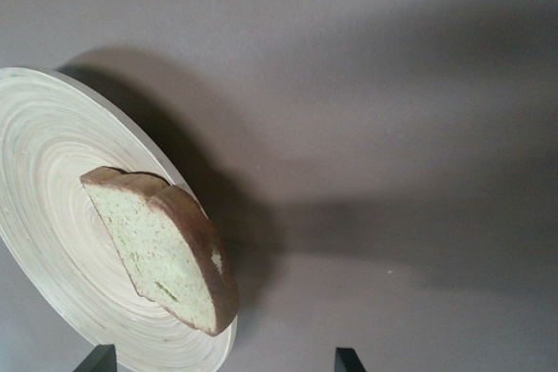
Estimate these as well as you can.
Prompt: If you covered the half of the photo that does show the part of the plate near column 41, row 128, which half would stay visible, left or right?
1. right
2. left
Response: 1

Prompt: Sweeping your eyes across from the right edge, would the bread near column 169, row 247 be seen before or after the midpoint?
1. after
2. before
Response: 1

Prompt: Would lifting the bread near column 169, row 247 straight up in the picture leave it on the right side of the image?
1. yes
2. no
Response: 2

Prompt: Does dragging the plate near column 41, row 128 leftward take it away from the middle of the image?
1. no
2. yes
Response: 2

